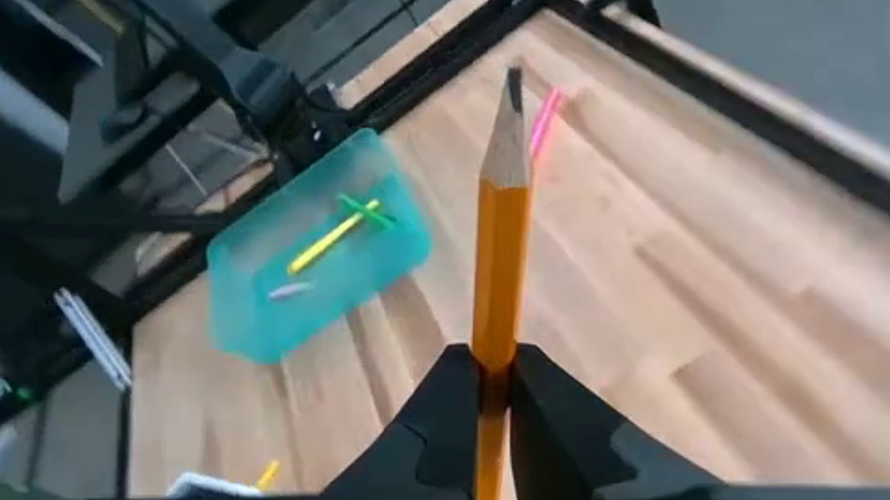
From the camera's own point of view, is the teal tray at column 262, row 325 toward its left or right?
left
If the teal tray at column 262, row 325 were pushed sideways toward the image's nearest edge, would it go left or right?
left
